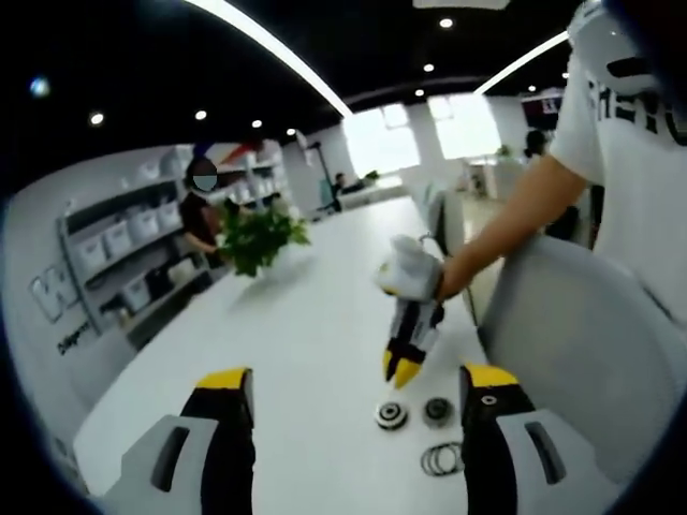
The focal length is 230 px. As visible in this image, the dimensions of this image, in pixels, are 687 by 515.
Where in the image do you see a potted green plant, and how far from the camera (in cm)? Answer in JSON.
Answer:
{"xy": [258, 237], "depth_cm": 75.7}

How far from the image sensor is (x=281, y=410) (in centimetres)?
31.5

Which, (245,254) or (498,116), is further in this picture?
(498,116)

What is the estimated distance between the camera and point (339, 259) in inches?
35.68

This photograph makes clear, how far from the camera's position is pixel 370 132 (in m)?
4.598

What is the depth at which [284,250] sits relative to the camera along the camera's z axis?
839 millimetres

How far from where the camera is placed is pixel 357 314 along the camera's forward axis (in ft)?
1.722

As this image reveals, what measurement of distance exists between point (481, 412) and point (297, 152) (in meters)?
5.816

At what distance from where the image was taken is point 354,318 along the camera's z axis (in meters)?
0.516

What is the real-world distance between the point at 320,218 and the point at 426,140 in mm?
3922

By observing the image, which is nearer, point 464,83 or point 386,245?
point 386,245

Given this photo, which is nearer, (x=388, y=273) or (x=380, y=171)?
(x=388, y=273)

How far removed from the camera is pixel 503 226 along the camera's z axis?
270 millimetres

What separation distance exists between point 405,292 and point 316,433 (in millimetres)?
245

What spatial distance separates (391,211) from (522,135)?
5259mm

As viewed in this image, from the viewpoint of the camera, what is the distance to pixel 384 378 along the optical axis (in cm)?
30.6

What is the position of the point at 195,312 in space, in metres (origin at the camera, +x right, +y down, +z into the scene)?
(-0.702, 0.221, 0.839)

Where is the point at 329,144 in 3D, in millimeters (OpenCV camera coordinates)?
(-527, -2839, 4867)
